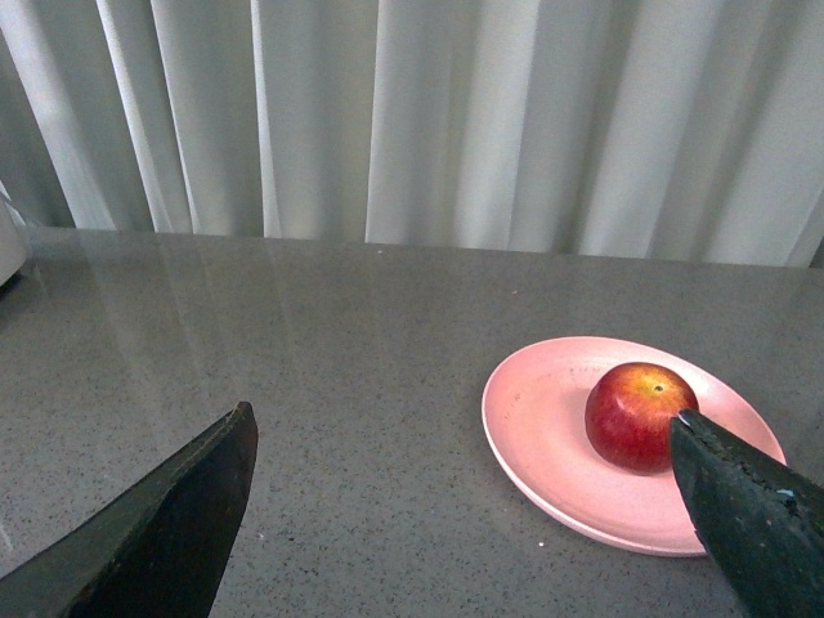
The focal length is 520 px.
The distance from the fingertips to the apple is 301 mm.
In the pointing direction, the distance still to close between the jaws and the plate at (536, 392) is 287 mm.
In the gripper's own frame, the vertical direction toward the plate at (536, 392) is down.
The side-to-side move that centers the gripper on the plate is 103 mm to the right.
